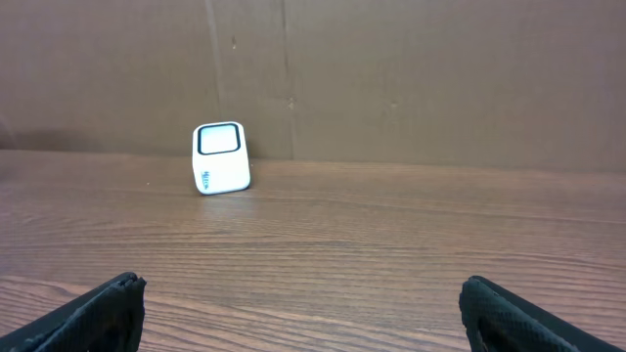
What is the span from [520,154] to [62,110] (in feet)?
3.242

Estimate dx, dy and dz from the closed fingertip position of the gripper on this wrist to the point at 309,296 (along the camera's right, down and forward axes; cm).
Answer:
(0.0, 9.2, 23.3)

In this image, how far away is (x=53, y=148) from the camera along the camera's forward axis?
804 mm

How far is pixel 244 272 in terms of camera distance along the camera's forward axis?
14.32 inches

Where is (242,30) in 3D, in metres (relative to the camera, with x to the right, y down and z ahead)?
(-0.123, -0.259, 0.569)

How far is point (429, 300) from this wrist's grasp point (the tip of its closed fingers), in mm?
268

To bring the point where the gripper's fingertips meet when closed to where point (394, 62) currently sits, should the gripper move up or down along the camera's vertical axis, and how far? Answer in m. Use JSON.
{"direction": "up", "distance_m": 0.227}

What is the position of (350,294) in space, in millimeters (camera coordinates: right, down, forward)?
(42, 124, 327)

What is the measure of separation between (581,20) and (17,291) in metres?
0.816

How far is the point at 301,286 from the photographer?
1.120 ft

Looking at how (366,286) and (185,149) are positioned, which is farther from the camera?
(185,149)

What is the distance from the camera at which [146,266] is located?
14.93 inches

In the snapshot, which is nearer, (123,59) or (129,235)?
(129,235)

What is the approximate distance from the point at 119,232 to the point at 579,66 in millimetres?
732

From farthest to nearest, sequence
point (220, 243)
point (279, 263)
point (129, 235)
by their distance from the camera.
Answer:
1. point (129, 235)
2. point (220, 243)
3. point (279, 263)

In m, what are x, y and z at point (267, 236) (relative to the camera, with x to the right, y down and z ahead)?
(-0.057, 0.082, 0.424)

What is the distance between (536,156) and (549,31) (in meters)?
0.206

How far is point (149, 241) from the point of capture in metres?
0.423

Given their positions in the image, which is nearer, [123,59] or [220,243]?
[220,243]

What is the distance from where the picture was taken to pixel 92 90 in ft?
2.296

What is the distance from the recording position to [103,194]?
0.553 m

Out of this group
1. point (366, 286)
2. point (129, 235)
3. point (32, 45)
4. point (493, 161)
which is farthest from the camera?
point (32, 45)

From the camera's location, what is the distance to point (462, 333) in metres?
0.282

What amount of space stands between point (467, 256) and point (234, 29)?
1.712 feet

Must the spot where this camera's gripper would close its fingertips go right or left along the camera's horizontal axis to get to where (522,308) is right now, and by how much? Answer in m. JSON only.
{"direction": "right", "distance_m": 0.048}

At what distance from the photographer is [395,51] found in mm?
533

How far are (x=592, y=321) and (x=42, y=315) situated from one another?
1.737 ft
